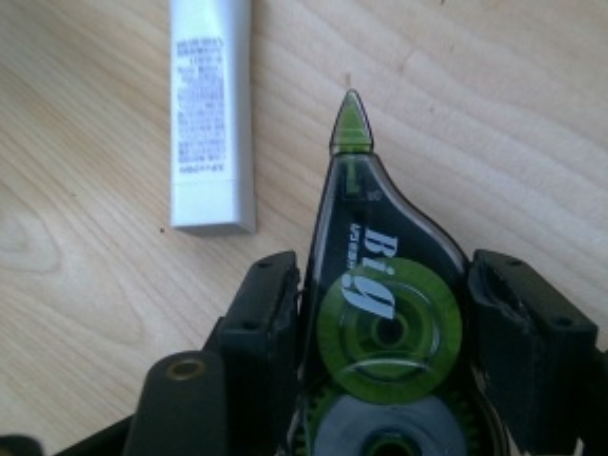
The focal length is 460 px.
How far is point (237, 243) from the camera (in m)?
0.142
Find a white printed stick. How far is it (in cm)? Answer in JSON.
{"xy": [210, 117], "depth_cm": 12.6}
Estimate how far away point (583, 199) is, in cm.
13.7
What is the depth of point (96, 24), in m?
0.157
